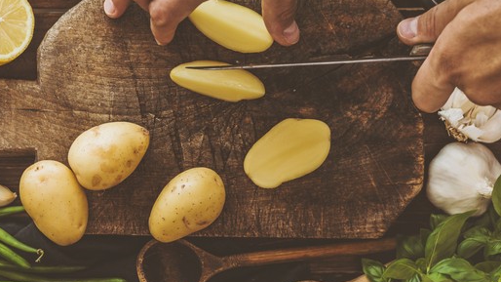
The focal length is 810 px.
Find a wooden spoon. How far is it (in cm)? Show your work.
Location: (203, 265)
Edge pixels: (136, 273), (394, 242)
Apparent span = sqrt((394 - 136)^2 + (273 - 242)^2) = 260 px
True span ≈ 19.6 cm
Depth = focal length * true span / apparent span = 810 * 19.6 / 260 = 61.1 cm
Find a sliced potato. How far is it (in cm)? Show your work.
Location: (218, 82)
Edge pixels: (170, 72), (265, 91)
Apparent span = sqrt((265 - 170)^2 + (91 - 72)^2) = 97 px
True span ≈ 7.0 cm
Depth = focal length * true span / apparent span = 810 * 7.0 / 97 = 58.5 cm
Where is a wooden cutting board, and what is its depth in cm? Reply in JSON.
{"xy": [195, 121], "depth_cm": 59.2}
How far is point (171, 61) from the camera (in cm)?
59.4
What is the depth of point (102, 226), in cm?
59.1
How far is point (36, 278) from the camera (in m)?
0.60
